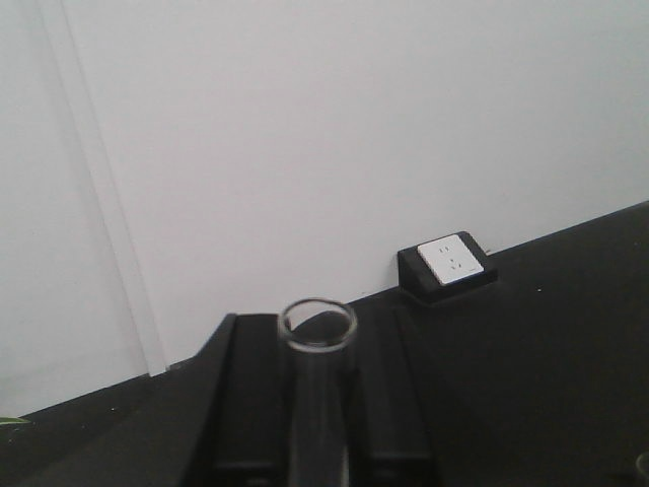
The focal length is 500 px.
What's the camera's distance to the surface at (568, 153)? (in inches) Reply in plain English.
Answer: The surface at (568, 153) appears at a camera distance of 40.2in.
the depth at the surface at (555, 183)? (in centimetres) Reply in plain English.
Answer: The range from the camera to the surface at (555, 183) is 102.8cm.
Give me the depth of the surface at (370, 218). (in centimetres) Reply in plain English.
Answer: The surface at (370, 218) has a depth from the camera of 87.8cm.
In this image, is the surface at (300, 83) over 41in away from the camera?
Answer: no
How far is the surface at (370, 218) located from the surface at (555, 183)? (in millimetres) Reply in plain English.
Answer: From the surface at (370, 218) to the surface at (555, 183) it is 426mm.
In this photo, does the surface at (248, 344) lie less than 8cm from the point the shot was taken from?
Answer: no
